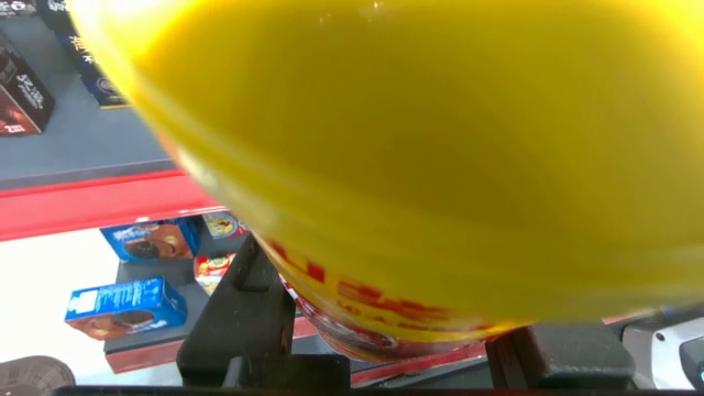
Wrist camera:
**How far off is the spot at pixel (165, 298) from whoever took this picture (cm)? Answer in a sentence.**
The spot at pixel (165, 298) has a depth from the camera of 53.1 centimeters.

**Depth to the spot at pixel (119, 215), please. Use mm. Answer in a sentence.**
The estimated depth of the spot at pixel (119, 215) from the camera is 273 millimeters.

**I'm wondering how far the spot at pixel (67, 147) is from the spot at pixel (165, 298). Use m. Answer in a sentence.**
Measured in 3D, the distance from the spot at pixel (165, 298) to the spot at pixel (67, 147) is 0.324 meters.

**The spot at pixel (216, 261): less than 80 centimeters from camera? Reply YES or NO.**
YES.

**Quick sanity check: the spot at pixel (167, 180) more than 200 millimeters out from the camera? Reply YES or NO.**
YES.

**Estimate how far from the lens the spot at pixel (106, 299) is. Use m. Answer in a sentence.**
Looking through the camera, the spot at pixel (106, 299) is about 0.514 meters away.

